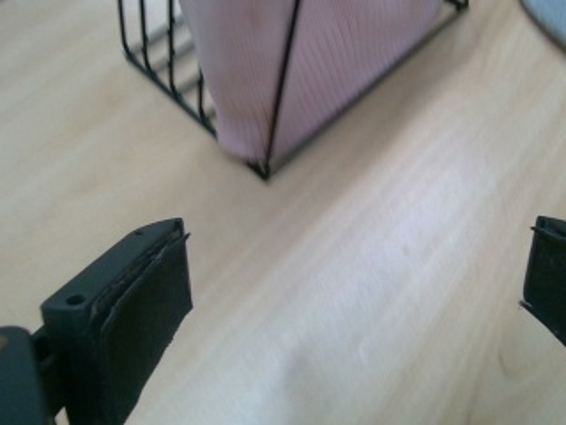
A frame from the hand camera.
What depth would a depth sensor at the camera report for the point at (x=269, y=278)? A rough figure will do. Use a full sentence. From the lens, the point at (x=269, y=278) is about 0.19 m away.
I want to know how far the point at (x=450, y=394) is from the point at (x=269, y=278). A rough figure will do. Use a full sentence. Going straight from the point at (x=450, y=394) to the point at (x=269, y=278) covers 0.10 m.
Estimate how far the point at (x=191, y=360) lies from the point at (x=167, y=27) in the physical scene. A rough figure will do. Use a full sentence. The vector from the point at (x=167, y=27) to the point at (x=191, y=360) has a length of 0.24 m.
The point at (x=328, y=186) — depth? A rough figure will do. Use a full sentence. From where the picture was taken, the point at (x=328, y=186) is about 0.21 m away.
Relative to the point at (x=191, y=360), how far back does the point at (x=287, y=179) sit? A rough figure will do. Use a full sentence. The range offset of the point at (x=287, y=179) beyond the point at (x=191, y=360) is 0.04 m.
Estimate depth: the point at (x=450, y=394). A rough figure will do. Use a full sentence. The image puts the point at (x=450, y=394) at a depth of 0.16 m.
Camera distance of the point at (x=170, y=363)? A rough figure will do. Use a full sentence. From the viewpoint of this photo, the point at (x=170, y=363) is 0.18 m away.
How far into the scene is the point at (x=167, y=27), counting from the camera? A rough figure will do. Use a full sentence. The depth of the point at (x=167, y=27) is 0.30 m.
